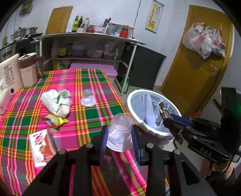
Which one is deeper in the image, the plaid tablecloth at pixel x=93, y=108 or the crumpled white bag at pixel x=55, y=103?
Looks like the plaid tablecloth.
Compute the norm of the vector from the white bin at pixel x=150, y=128 to the plaid tablecloth at pixel x=93, y=108. Report lengths in mm. A rough figure will do.
It comes to 172 millimeters.
I wonder if the yellow wrapper at pixel x=56, y=120 is further away from the camera than the white bin at pixel x=150, y=128. Write 1 for yes and 0 for no.
0
How far is the spot at x=115, y=68 beyond the sachet at pixel x=165, y=113 as seen from the camera (mm)? A rough figure will do.
Looks like 1199 millimeters.
Find out if the spot at x=82, y=119 is farther than 120 millimeters from the camera
Write 1 for yes and 0 for no.
1
What depth does the camera see the spot at x=121, y=145 at (mm)? A rough figure will do.
Maybe 116 millimeters.
Tell me how much more distant the spot at x=122, y=98 is than the spot at x=130, y=182. Report lengths in mm. A rough figure will do.
1056 millimeters behind.
